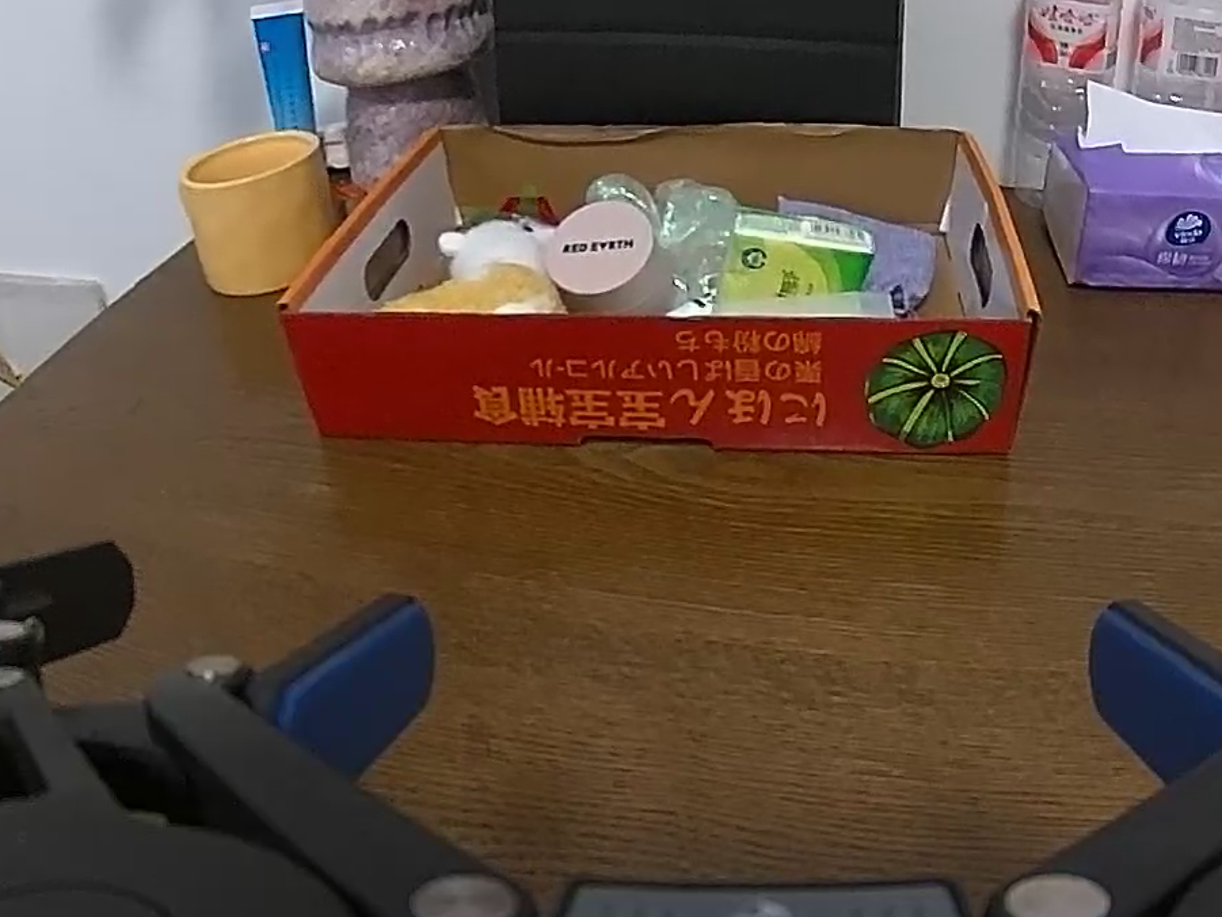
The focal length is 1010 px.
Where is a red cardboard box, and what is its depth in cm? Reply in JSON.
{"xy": [940, 377], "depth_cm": 41.1}
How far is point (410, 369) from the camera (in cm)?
42.0
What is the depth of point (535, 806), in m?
0.29
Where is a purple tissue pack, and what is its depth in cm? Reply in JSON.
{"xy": [1129, 219], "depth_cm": 54.0}
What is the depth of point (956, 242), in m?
0.58
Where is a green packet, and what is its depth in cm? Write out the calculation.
Position in the image: (775, 255)
Opposite edges: (728, 253), (869, 267)
Size in the image = √((869 - 728)² + (267 - 253)²) = 142 px
Real size ≈ 6.5 cm
Distance from the camera = focal length × real size / size in the image = 1010 × 6.5 / 142 = 46.2 cm
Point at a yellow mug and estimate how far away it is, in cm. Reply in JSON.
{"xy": [255, 194], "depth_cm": 54.0}
